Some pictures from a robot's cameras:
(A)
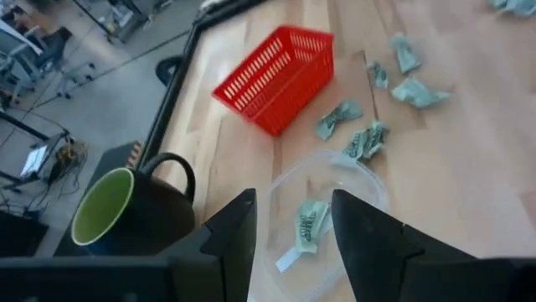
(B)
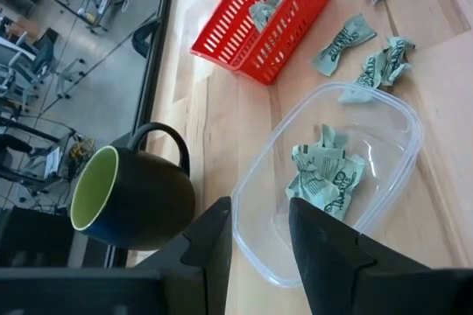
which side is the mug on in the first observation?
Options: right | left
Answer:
left
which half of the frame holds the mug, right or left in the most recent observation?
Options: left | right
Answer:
left
